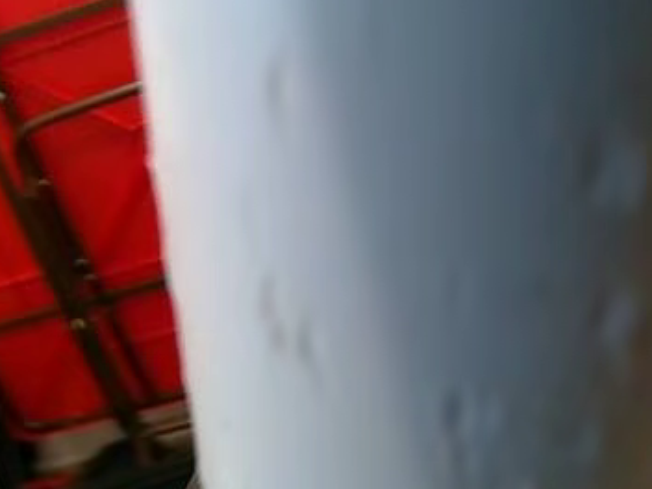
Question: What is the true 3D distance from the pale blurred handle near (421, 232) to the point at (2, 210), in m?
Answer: 1.140m.

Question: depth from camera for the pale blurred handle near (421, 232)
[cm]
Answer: 4.6cm.

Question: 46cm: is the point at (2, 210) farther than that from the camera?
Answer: Yes.

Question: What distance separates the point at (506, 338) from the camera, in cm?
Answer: 4.5cm.

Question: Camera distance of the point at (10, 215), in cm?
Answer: 108.2cm.

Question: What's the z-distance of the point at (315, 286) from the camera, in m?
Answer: 0.047m.

